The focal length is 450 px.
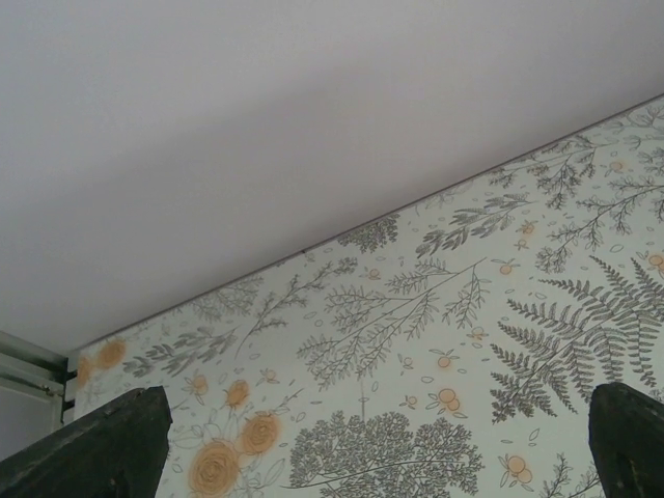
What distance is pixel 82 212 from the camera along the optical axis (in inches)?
13.51

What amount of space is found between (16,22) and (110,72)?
0.05 meters

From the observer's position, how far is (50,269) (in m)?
0.38

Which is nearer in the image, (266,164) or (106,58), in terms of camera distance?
(106,58)

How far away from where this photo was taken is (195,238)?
15.24 inches

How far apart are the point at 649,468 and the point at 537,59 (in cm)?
33.9

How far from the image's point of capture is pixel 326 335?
363mm

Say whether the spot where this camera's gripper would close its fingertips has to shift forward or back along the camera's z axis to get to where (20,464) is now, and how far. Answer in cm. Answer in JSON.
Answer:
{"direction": "back", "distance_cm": 2.9}

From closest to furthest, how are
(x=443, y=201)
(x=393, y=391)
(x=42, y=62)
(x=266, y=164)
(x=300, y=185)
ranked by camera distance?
(x=42, y=62) < (x=393, y=391) < (x=266, y=164) < (x=300, y=185) < (x=443, y=201)

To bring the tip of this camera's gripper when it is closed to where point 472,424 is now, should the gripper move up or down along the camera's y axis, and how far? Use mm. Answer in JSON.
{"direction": "down", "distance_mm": 83}

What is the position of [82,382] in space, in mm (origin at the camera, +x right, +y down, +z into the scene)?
(-222, 119, 417)

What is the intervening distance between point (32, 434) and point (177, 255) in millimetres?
211

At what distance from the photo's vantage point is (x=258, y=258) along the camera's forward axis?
16.66 inches

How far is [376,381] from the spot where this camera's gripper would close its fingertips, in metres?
0.24

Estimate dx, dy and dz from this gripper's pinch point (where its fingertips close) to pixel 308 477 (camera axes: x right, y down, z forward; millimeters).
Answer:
(-25, 122, 213)

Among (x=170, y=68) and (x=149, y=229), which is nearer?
(x=170, y=68)

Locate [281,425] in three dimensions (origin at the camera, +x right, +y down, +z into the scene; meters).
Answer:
(-0.037, 0.130, 0.334)

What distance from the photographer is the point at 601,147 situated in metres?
0.37

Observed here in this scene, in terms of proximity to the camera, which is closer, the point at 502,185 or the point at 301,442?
the point at 301,442

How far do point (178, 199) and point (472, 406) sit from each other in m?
0.26

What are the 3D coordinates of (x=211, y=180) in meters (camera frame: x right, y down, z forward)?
(-0.091, -0.052, 0.349)

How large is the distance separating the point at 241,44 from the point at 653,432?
11.14 inches

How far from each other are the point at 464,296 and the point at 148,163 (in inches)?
9.88

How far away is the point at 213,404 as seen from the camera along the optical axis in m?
0.36

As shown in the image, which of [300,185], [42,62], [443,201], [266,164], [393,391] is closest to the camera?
[42,62]

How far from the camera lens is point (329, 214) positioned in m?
0.40

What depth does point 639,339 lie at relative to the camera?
0.928ft
